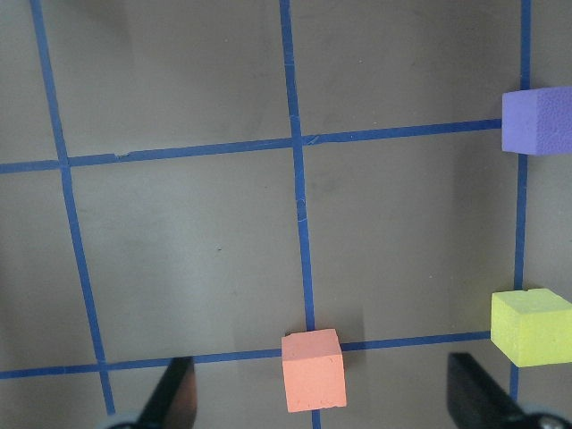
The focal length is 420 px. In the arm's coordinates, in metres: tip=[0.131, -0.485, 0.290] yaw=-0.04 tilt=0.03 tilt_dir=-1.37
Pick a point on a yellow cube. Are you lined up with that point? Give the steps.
Yellow cube: pixel (531, 322)
Going straight down, the gripper lands at: (297, 229)
Error right in the image ≈ 0.230 m
Error up in the image ≈ -0.091 m
Image right, in the arm's axes = (cos(yaw), sin(yaw)) = (cos(-0.04), sin(-0.04)) = (0.999, -0.040)
Image up, in the arm's axes = (-sin(yaw), cos(yaw)) = (0.040, 0.999)
Move = error right · image right + error up · image up = 0.230 · (0.999, -0.040) + (-0.091) · (0.040, 0.999) = (0.226, -0.100) m
Goal = tip + move = (0.131, -0.485) + (0.226, -0.100) = (0.357, -0.585) m
Length of the move = √(0.226² + (-0.100)²) = 0.247 m
Lined up (within 0.02 m)? 0.247 ≥ 0.02, so no
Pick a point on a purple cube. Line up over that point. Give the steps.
Purple cube: pixel (537, 115)
Going straight down, the gripper lands at: (297, 229)
Error right in the image ≈ 0.215 m
Error up in the image ≈ 0.110 m
Image right, in the arm's axes = (cos(yaw), sin(yaw)) = (cos(-0.04), sin(-0.04)) = (0.999, -0.040)
Image up, in the arm's axes = (-sin(yaw), cos(yaw)) = (0.040, 0.999)
Move = error right · image right + error up · image up = 0.215 · (0.999, -0.040) + 0.110 · (0.040, 0.999) = (0.219, 0.101) m
Goal = tip + move = (0.131, -0.485) + (0.219, 0.101) = (0.350, -0.384) m
Length of the move = √(0.219² + 0.101²) = 0.241 m
Already lined up (within 0.02 m)? 0.241 ≥ 0.02, so no
